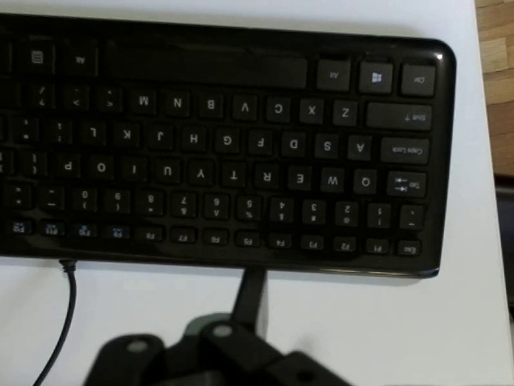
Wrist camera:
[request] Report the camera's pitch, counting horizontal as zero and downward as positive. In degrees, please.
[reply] approximately 82 deg
